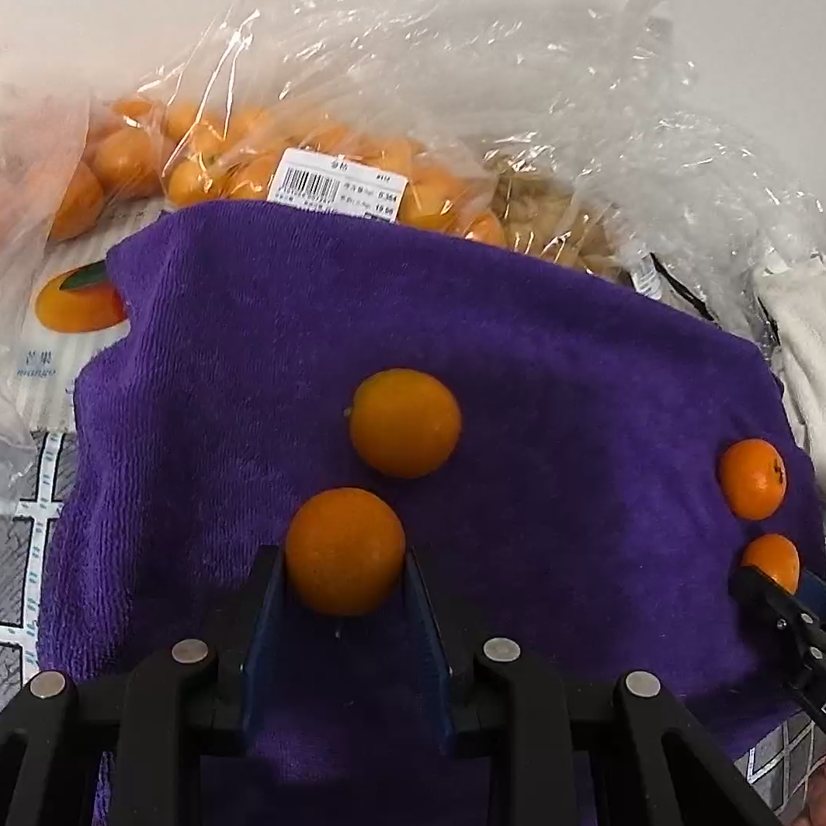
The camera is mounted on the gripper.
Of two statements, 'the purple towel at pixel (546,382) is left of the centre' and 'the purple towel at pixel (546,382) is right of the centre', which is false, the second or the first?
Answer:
the first
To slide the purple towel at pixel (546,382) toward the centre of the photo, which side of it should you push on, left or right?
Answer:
right
